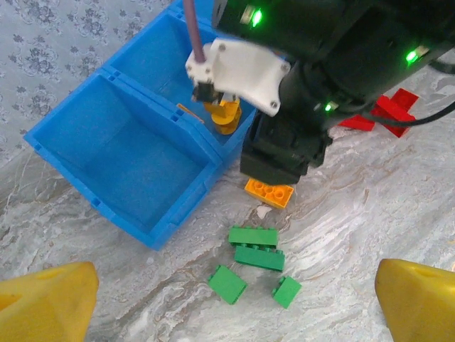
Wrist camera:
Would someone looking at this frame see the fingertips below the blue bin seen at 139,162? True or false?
True.
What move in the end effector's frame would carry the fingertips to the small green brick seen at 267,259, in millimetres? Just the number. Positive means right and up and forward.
[43, -181, 202]
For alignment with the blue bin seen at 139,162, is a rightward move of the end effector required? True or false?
False.
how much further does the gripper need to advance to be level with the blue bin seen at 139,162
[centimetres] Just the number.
36.7
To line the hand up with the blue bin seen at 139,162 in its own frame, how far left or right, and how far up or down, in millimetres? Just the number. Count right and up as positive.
[-162, -120]
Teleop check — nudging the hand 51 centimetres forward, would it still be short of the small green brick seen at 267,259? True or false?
False.
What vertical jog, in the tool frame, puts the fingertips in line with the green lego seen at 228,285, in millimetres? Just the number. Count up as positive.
-205
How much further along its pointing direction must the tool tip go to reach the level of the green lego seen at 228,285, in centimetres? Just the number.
18.3
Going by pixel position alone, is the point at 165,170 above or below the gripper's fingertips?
Above.
